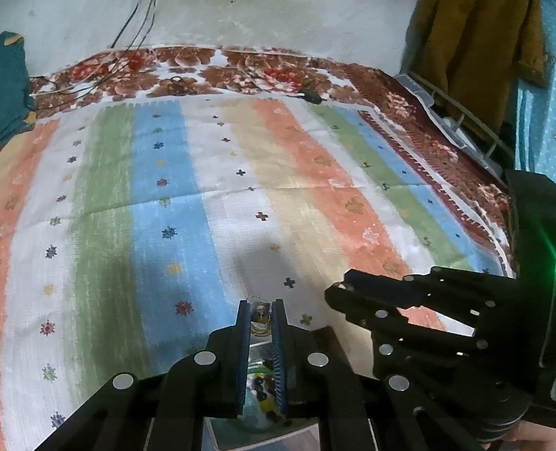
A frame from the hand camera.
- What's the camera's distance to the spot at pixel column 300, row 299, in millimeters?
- 333 mm
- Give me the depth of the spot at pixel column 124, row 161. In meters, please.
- 0.424 m
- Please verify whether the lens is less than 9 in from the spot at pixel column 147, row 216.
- nope
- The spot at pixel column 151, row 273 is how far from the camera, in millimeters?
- 305 mm
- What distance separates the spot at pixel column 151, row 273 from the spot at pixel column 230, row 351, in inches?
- 10.5 in
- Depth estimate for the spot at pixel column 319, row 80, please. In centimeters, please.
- 87.9 cm
